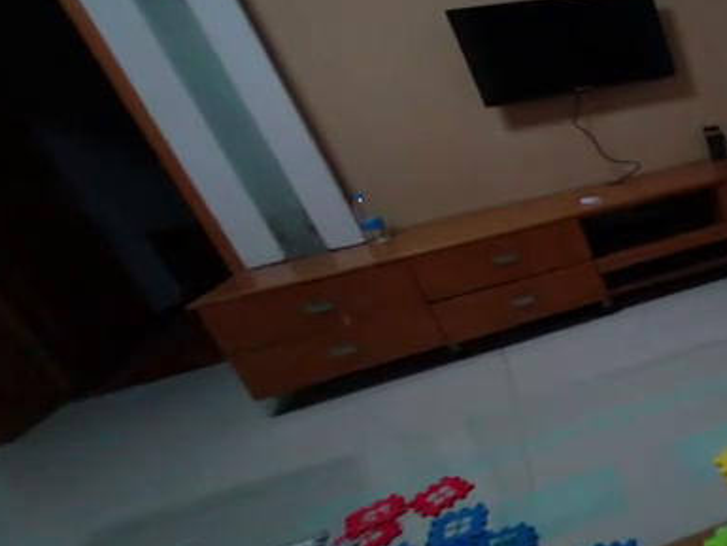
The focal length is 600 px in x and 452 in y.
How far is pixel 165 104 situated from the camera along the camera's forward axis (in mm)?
2268

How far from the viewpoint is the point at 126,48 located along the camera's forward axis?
2.190m

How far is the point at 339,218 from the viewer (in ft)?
7.975

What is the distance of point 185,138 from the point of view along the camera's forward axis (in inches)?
91.87

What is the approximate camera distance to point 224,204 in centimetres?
247.0

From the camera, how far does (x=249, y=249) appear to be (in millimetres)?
2631
